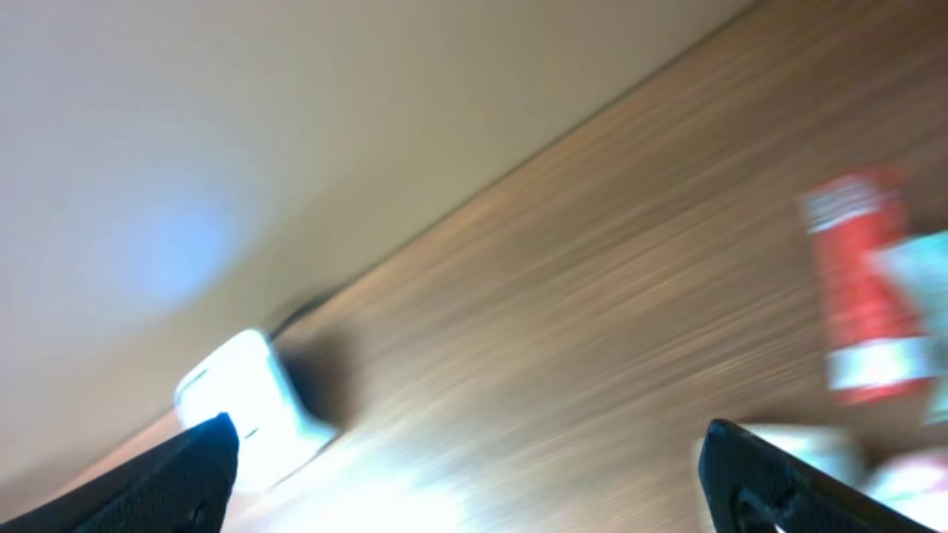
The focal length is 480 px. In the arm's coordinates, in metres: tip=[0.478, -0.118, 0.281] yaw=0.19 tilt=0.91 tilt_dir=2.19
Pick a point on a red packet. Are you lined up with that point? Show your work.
Red packet: pixel (880, 361)
Where the gripper would land if lowered vertically: (667, 451)
Error right in the image: about 0.130 m
Error up in the image: about 0.051 m
Image right, in the arm's axes = (cos(yaw), sin(yaw)) = (cos(0.19), sin(0.19)) = (0.982, 0.189)
Image up, in the arm's axes = (-sin(yaw), cos(yaw)) = (-0.189, 0.982)
Move = error right * image right + error up * image up = 0.130 * (0.982, 0.189) + 0.051 * (-0.189, 0.982) = (0.118, 0.075) m
Target = tip + move = (0.478, -0.118) + (0.118, 0.075) = (0.596, -0.043) m
Distance to move = sqrt(0.118^2 + 0.075^2) = 0.140 m
Lined up (within 0.02 m)? 0.140 >= 0.02, so no
